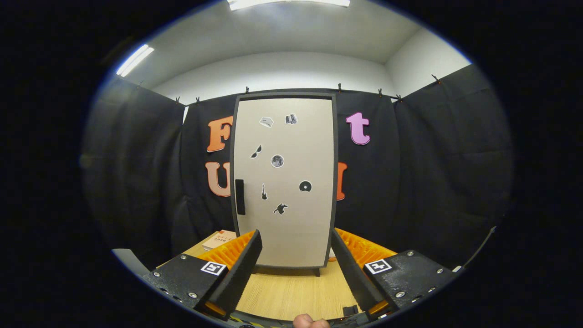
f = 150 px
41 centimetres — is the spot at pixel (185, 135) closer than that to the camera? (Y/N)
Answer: N
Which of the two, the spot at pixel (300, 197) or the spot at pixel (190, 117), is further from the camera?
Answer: the spot at pixel (190, 117)
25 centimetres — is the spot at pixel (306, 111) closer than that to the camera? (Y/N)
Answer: N
